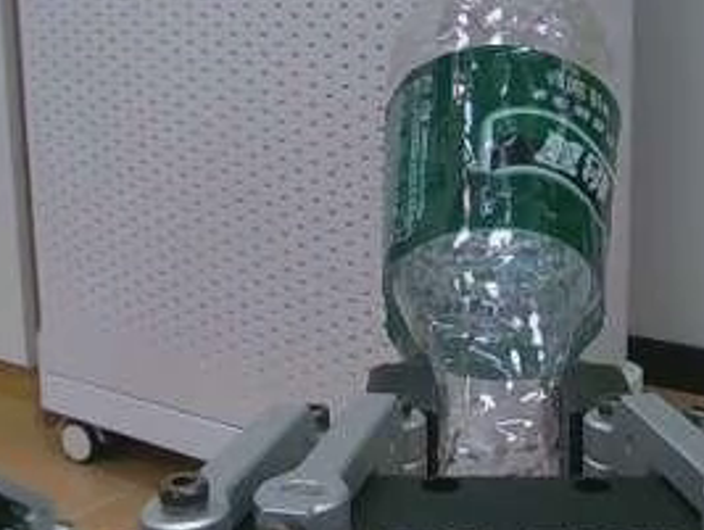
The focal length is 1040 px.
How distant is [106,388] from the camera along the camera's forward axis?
109.2cm

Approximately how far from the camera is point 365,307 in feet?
2.81

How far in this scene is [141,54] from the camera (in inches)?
37.54

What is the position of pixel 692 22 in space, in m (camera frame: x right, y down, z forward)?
(0.399, -0.283, 1.156)

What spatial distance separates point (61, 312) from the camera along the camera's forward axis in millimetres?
1111

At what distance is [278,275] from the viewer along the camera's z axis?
0.91 metres

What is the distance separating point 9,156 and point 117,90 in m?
0.23

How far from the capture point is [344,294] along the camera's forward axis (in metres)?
0.87

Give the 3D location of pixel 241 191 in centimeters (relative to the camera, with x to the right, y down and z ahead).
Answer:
(-9.5, -6.6, 91.4)

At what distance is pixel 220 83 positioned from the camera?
0.90m

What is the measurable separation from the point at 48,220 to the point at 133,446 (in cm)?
27.6

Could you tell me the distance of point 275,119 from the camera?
0.87m

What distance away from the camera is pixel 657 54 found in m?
1.19

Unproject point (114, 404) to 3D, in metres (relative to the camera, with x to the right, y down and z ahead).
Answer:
(-0.236, 0.138, 1.086)
